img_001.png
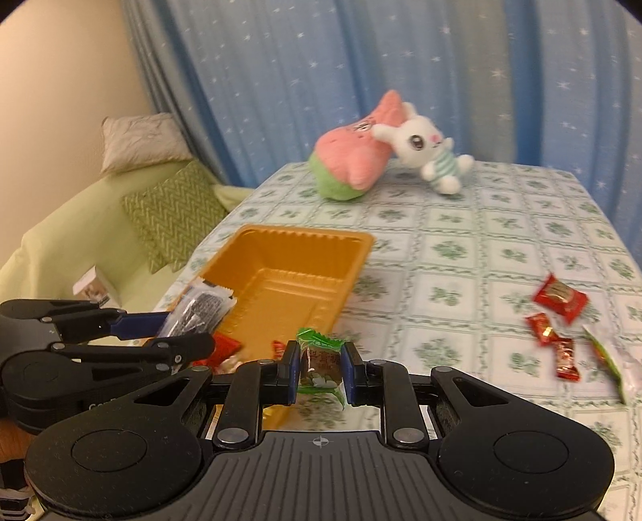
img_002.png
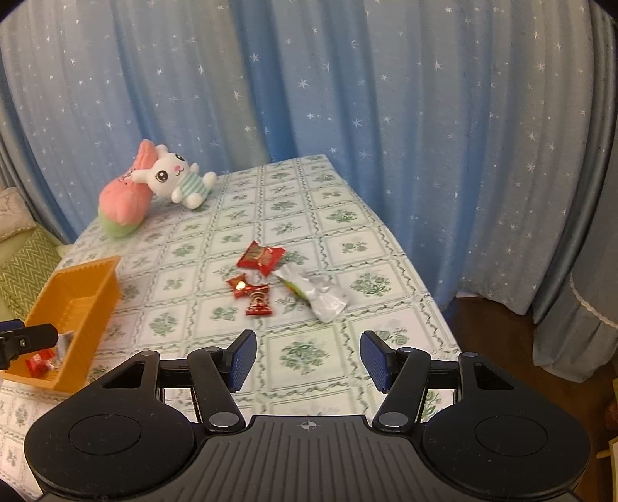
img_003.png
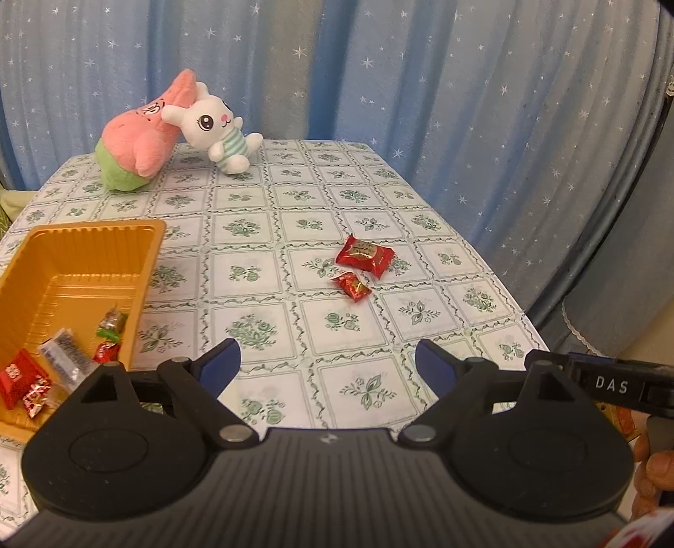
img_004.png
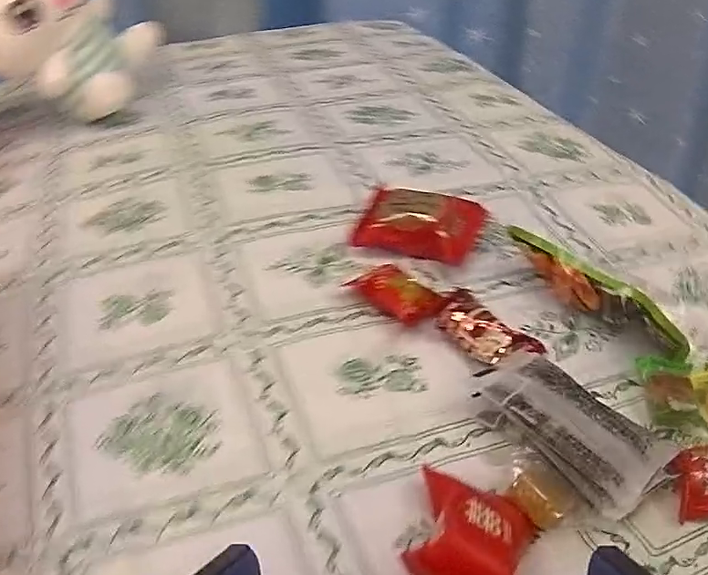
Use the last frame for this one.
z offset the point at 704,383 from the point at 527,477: 5 cm.
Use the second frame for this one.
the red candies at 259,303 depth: 37 cm.
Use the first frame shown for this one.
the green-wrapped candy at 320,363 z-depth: 13 cm.
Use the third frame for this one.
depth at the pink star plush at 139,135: 41 cm.
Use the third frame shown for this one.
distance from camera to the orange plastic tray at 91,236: 30 cm.
